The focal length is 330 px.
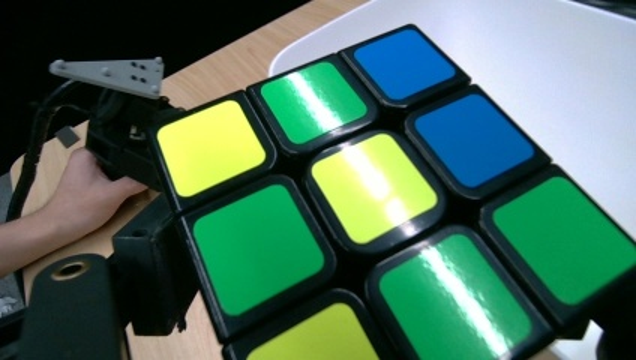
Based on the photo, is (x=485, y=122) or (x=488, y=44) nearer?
(x=485, y=122)

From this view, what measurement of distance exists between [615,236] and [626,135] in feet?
0.699

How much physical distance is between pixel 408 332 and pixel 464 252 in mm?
18

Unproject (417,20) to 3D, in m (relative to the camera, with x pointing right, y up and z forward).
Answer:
(0.086, 0.136, 0.274)

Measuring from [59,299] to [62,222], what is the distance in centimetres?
31.4

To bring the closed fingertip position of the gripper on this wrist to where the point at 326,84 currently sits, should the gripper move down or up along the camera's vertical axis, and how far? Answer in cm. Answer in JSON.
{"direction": "up", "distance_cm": 3.2}

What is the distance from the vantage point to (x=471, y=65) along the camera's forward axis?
0.921 feet

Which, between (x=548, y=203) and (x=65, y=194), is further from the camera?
(x=65, y=194)

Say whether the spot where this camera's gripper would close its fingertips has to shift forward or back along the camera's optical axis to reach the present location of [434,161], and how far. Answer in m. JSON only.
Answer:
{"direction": "back", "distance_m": 0.042}

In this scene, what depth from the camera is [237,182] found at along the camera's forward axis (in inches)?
2.72

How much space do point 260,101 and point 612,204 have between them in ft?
0.947

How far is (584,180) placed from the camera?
0.251m

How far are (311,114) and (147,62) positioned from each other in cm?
27.4

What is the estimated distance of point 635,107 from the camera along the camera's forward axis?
0.202 meters

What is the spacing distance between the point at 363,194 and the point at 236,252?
0.028m

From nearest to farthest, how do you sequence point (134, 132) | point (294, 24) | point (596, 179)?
point (596, 179) < point (134, 132) < point (294, 24)

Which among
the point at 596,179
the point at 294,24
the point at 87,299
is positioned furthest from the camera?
the point at 294,24

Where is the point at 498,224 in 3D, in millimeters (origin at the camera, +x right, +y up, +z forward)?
(36, -9, 64)

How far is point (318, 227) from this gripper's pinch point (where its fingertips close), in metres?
0.048

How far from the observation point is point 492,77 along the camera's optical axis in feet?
0.889

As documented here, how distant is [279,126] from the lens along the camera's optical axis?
0.247ft

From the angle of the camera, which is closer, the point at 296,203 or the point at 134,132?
the point at 296,203

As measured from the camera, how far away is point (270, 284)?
60 millimetres

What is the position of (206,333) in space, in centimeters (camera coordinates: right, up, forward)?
(-9.1, -12.6, 26.6)

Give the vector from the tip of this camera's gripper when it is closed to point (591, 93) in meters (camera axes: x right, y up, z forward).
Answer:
(0.176, 0.067, 0.105)

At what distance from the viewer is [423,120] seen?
0.245ft

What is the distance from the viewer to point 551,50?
224mm
